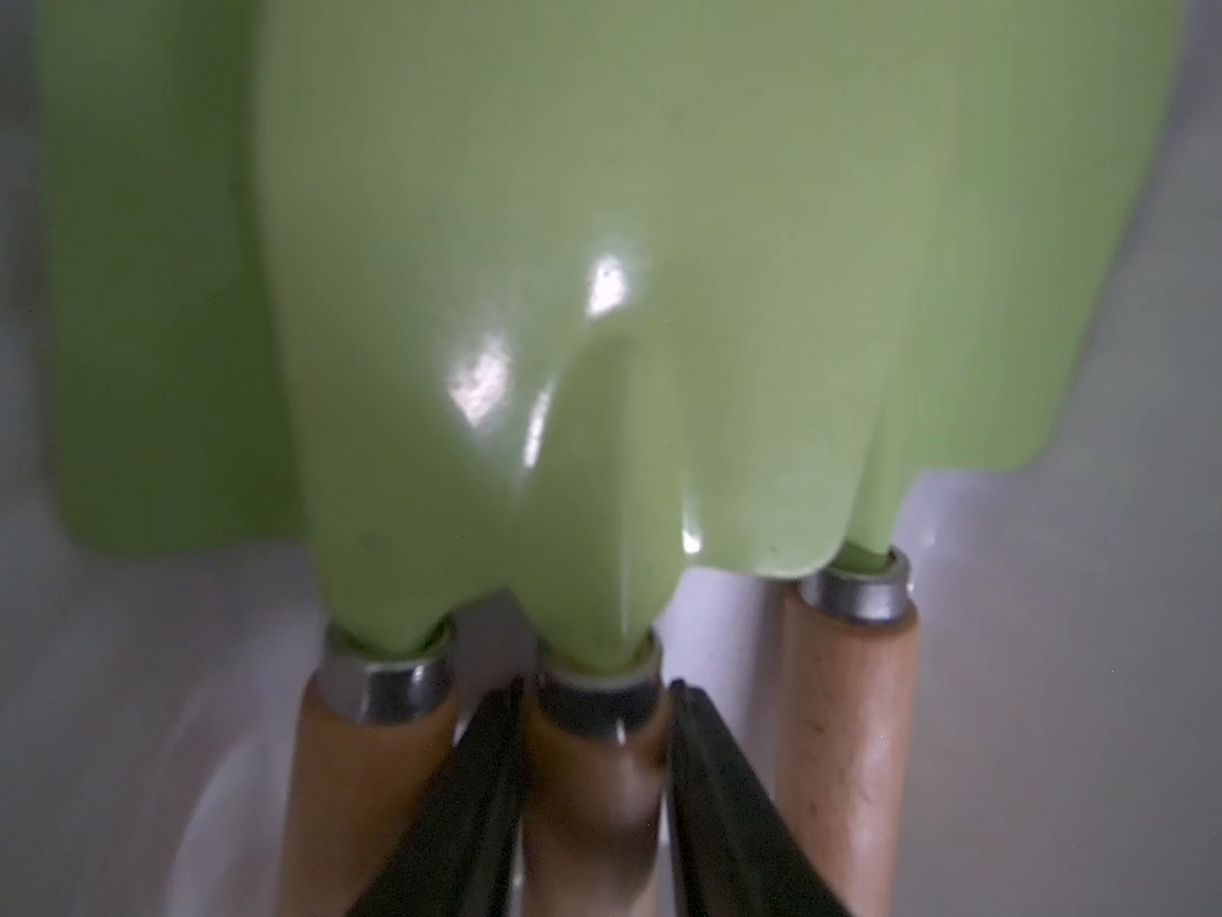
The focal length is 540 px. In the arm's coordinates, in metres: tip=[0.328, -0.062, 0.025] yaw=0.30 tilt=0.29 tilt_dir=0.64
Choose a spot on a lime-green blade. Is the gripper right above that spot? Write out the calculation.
Lime-green blade: at (1079, 22)
Where the gripper would land: (584, 722)
Offset right in the image ≈ 0.059 m
Offset up in the image ≈ 0.100 m
Image right, in the arm's axes = (cos(yaw), sin(yaw)) = (cos(0.30), sin(0.30)) = (0.955, 0.296)
Image up, in the arm's axes = (-sin(yaw), cos(yaw)) = (-0.296, 0.955)
Move = offset right × image right + offset up × image up = 0.059 × (0.955, 0.296) + 0.100 × (-0.296, 0.955) = (0.027, 0.113) m
Goal = tip + move = (0.328, -0.062) + (0.027, 0.113) = (0.355, 0.051) m
Length of the move = √(0.027² + 0.113²) = 0.116 m
Lined up (within 0.02 m)? 0.116 ≥ 0.02, so no
